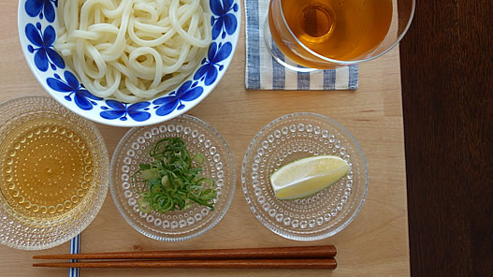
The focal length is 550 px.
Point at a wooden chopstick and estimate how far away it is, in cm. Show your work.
Position in the image: (204, 254)
Opposite edges: (33, 256), (336, 251)
Apparent span = sqrt((336 - 33)^2 + (256 - 251)^2) = 303 px
Actual span: about 23.0 cm
Distance = focal length * actual span / apparent span = 550 * 23.0 / 303 = 41.7 cm
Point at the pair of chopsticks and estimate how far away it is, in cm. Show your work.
Position in the image: (201, 259)
Opposite edges: (33, 265), (336, 254)
Apparent span = sqrt((336 - 33)^2 + (265 - 254)^2) = 303 px
Actual span: about 23.0 cm
Distance = focal length * actual span / apparent span = 550 * 23.0 / 303 = 41.7 cm
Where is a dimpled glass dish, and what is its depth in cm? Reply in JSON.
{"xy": [32, 174], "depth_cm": 43.3}
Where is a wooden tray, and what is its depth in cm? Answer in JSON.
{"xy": [225, 111], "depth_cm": 42.5}
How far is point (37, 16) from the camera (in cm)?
38.3
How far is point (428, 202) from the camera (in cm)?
54.2
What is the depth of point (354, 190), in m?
0.424
